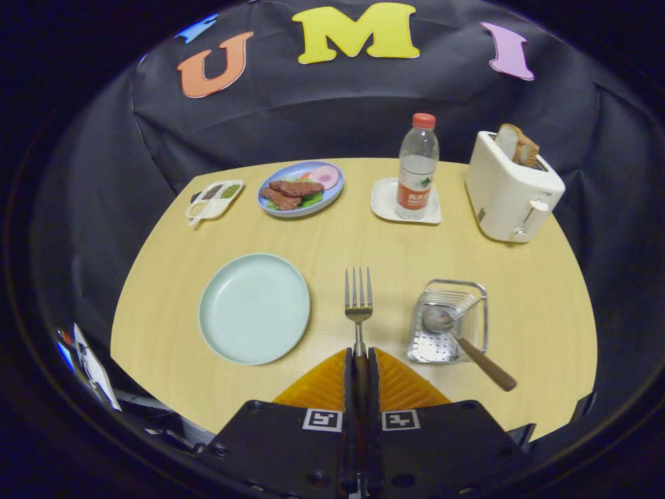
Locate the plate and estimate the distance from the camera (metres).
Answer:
(254, 307), 0.347 metres

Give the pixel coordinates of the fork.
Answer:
[358,305]

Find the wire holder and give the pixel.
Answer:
(451, 322)

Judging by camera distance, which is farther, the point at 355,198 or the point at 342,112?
the point at 342,112

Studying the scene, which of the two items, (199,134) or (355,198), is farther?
(199,134)

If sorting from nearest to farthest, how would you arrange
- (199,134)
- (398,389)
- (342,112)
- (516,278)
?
1. (398,389)
2. (516,278)
3. (342,112)
4. (199,134)

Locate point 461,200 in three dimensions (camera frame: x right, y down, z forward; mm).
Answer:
(283, -130, 429)

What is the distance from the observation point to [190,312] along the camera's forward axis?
1.188ft

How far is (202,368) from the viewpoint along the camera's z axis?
0.287m

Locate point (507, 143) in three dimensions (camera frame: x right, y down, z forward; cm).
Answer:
(31.8, -24.0, 27.6)

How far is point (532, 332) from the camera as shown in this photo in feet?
0.730

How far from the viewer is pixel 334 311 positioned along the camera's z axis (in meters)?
0.330

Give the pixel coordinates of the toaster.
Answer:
(512,187)

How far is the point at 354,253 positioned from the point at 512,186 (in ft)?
0.986

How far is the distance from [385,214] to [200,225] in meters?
0.478

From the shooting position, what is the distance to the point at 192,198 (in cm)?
62.0

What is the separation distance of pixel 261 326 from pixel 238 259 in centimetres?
14.4

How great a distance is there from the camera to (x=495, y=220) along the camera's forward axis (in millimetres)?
314

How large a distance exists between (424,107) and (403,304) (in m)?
0.625

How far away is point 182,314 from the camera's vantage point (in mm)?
361

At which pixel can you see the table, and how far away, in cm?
(538, 305), 24.6 cm

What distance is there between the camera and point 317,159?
61.8 cm
